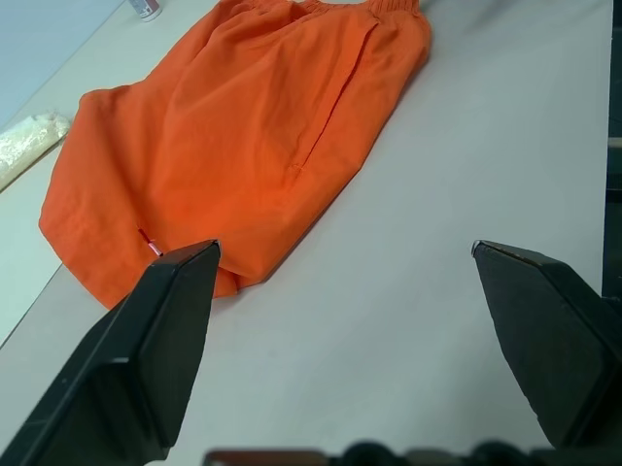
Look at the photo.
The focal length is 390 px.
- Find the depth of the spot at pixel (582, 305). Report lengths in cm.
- around 6.5 centimeters
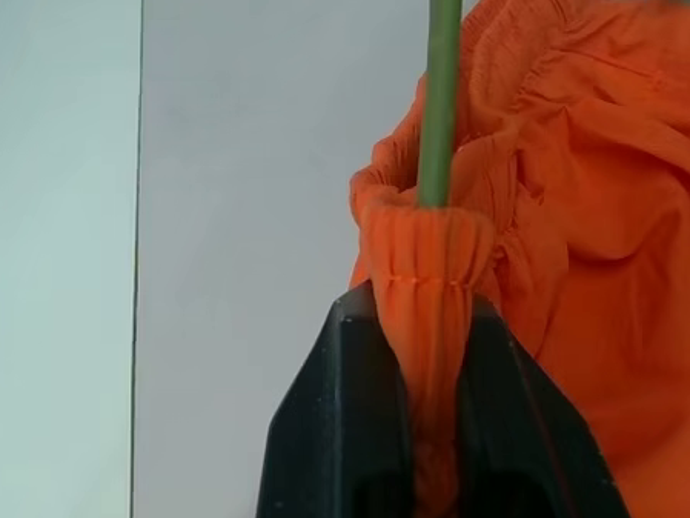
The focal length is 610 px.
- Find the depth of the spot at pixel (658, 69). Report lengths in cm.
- around 20.1 centimeters
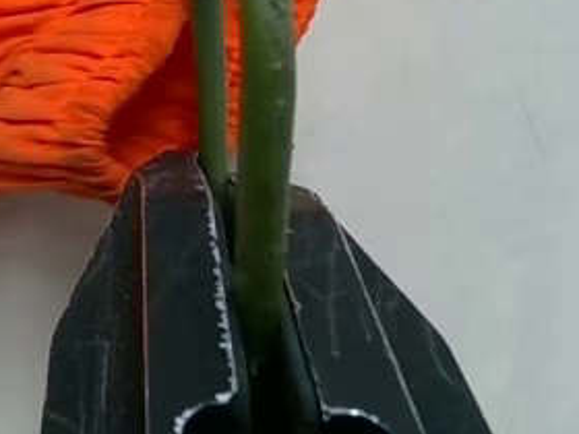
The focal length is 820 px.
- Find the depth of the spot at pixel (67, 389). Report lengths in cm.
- around 6.1 centimeters
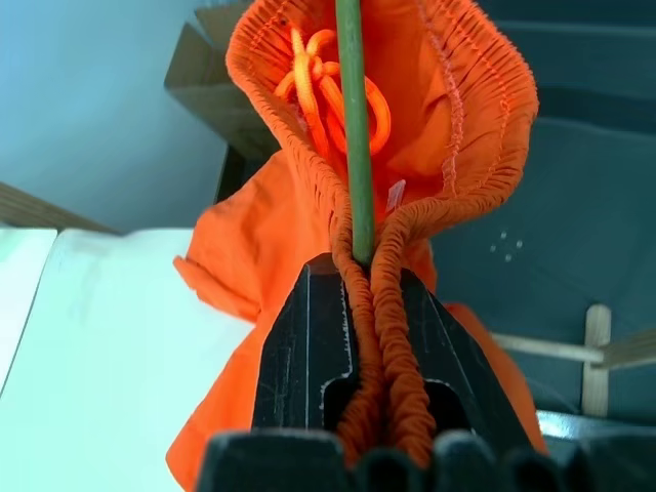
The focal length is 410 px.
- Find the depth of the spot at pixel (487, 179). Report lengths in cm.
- around 10.3 centimeters
